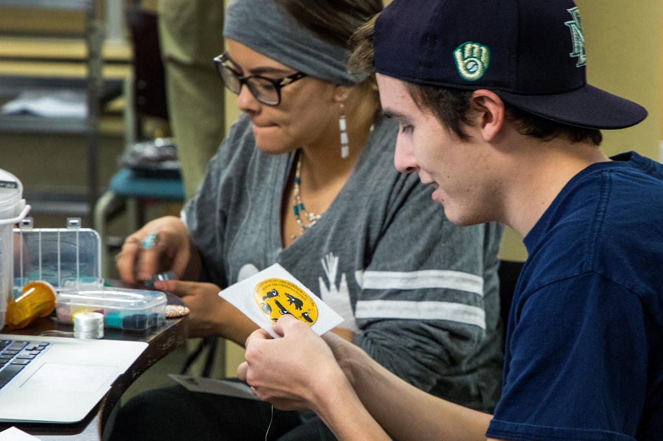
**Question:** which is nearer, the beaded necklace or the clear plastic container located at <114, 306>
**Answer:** the clear plastic container

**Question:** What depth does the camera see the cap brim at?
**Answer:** 1.30 m

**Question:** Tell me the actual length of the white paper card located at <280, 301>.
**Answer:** 0.15 m

